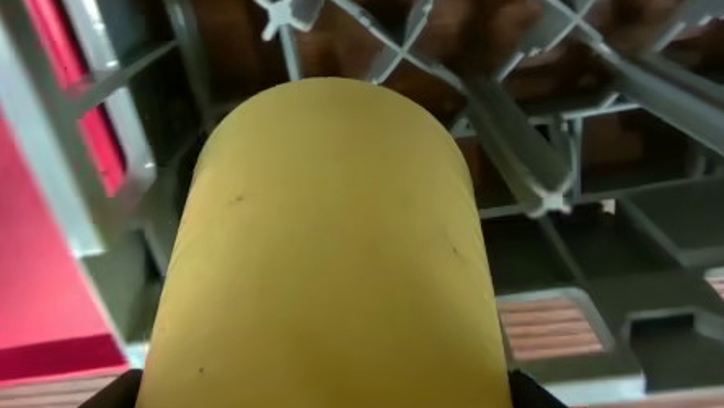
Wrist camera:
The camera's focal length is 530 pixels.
**If I'm looking through this camera, how far away is the point at 520,301?**
180 mm

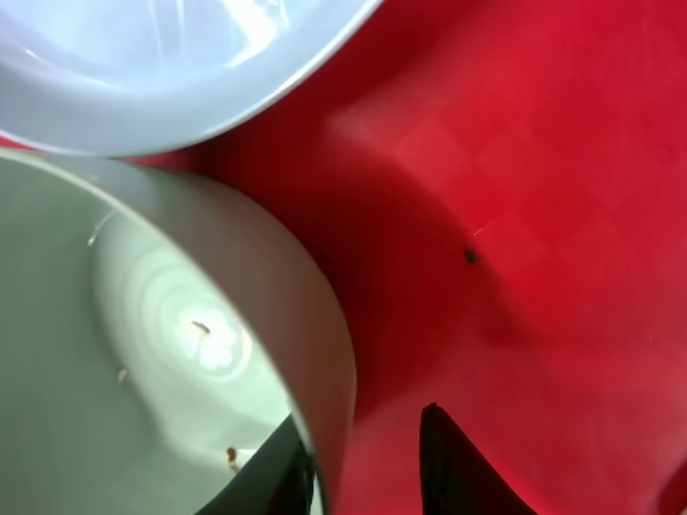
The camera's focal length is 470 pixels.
**If I'm looking through this camera, how far away is the point at 123,339?**
147 mm

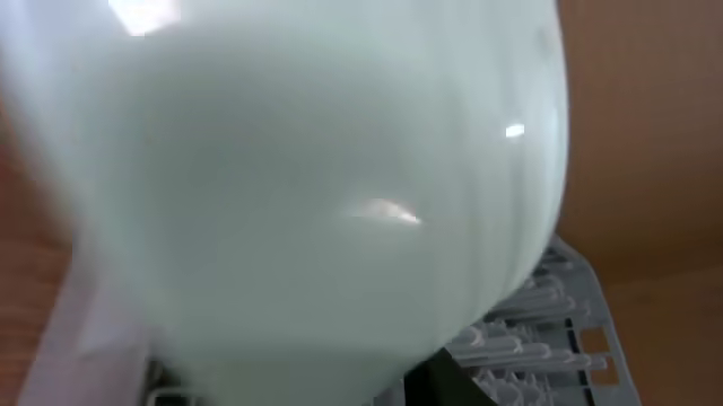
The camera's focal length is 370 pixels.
**If I'm looking through this camera, how far away is the point at 650,218?**
380 mm

